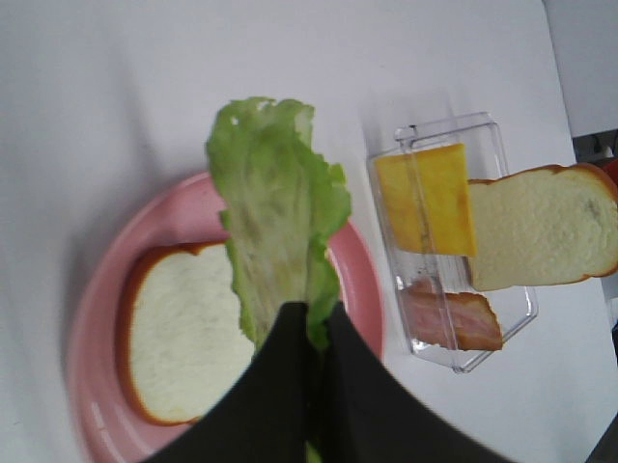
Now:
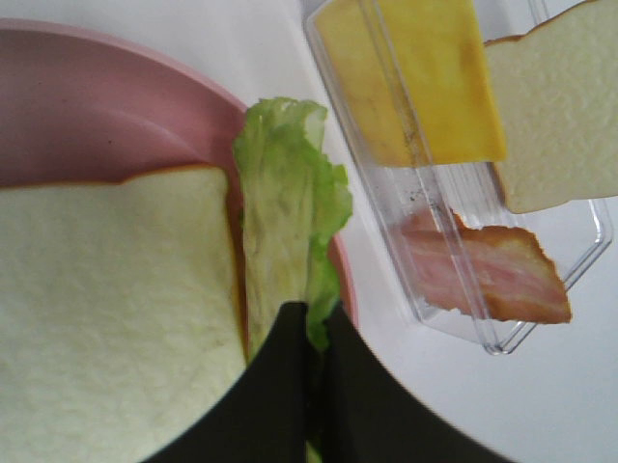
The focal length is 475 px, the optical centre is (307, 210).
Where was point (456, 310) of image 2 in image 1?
[437, 344]
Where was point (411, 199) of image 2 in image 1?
[419, 272]
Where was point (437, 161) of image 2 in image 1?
[437, 252]
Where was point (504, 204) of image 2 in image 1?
[471, 284]
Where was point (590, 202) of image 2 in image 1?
[525, 288]
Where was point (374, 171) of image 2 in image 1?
[397, 252]
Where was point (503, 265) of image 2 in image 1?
[469, 316]
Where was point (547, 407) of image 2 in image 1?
[488, 430]
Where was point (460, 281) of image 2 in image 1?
[443, 324]
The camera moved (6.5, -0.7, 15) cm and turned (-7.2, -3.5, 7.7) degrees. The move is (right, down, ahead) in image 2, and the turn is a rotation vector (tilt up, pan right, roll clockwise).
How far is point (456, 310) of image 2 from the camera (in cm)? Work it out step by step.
Same point in image 1: (437, 344)
Lens distortion: small
Corrected for the turn = (437, 344) rotated by (7.2, 3.5, -7.7) degrees = (478, 263)
Shift in y = 263 - 310 = -47 px
Pixels from centre = 263 - 210 = 53 px
Depth = (focal length * move down - pixels from centre * move ahead) / shift = (475 * (-0.7) - 53 * 15) / (-47) = (-332.5 - 795) / (-47) = -1127.5 / (-47) = 24.0 cm
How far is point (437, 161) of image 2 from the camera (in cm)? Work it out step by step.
Same point in image 1: (437, 252)
Lens distortion: small
Corrected for the turn = (437, 252) rotated by (7.2, 3.5, -7.7) degrees = (469, 172)
Shift in x = 469 - 437 = 32 px
Pixels from centre = 469 - 307 = 162 px
Depth = (focal length * move right - pixels from centre * move ahead) / shift = (475 * 6.5 - 162 * 15) / 32 = (3087.5 - 2430) / 32 = 657.5 / 32 = 20.5 cm
